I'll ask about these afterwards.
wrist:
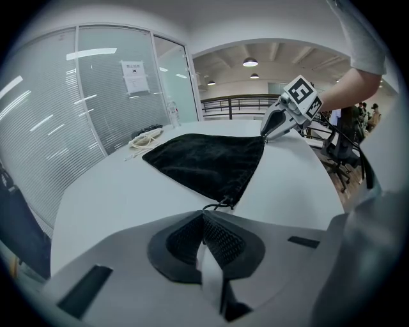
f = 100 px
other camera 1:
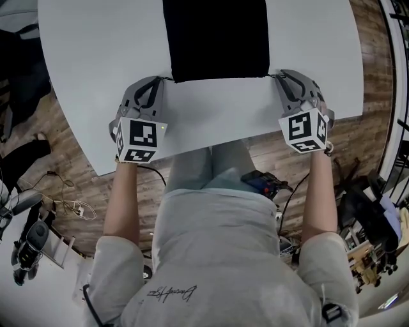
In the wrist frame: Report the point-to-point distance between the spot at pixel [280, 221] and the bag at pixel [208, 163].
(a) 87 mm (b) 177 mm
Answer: b
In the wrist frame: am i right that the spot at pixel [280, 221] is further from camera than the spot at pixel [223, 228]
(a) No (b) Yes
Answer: b
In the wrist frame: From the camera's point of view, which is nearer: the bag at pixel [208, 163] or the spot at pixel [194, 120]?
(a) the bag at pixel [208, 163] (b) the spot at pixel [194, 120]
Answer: a
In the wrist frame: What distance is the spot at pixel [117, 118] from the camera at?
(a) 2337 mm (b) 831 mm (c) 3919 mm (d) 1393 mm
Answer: b
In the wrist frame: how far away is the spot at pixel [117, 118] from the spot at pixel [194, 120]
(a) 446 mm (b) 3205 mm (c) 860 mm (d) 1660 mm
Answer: d
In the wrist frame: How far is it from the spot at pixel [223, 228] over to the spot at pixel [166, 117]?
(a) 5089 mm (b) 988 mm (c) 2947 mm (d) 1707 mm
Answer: d
